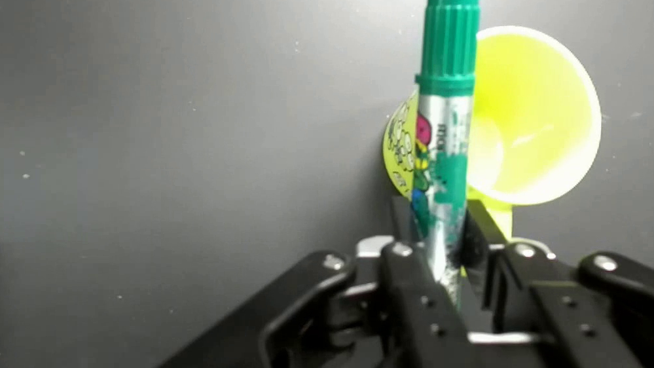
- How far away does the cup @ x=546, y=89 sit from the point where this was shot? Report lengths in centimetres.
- 24.6 centimetres.
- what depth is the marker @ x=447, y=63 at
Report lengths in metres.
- 0.139 metres.
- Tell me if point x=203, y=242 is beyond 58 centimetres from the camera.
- No.
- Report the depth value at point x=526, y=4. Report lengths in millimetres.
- 339 millimetres.
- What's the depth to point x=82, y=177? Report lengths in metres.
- 0.283 metres.
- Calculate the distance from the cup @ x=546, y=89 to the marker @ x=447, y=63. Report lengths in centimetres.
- 13.4 centimetres.
